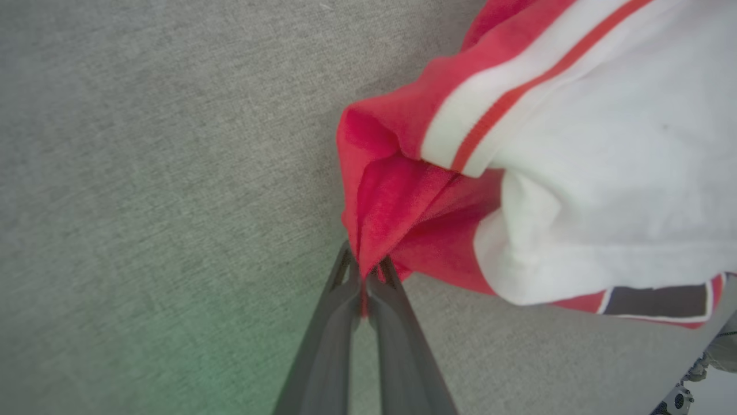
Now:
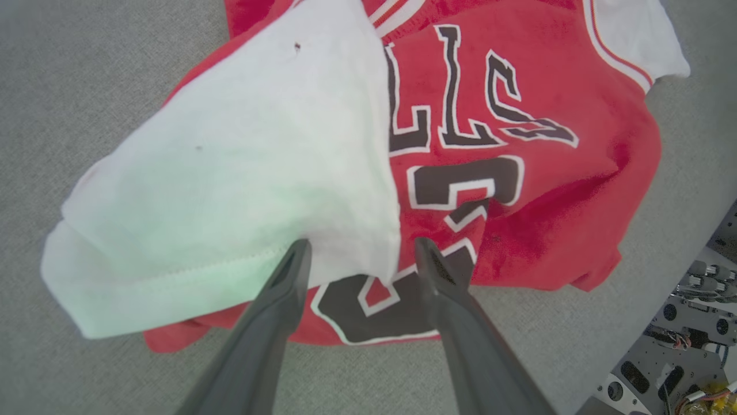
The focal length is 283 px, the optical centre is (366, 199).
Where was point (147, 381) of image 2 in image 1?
[163, 308]
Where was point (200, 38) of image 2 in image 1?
out of view
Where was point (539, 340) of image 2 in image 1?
[636, 371]
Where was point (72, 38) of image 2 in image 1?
out of view
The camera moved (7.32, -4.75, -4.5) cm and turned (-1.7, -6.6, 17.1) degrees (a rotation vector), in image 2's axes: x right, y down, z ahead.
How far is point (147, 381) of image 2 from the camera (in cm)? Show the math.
Match in image 1: (163, 308)
Lens distortion: too large to triangulate
Estimated depth: about 14.4 cm
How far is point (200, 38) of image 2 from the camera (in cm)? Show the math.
Match in image 1: out of view, so can't triangulate
Estimated depth: about 17.0 cm
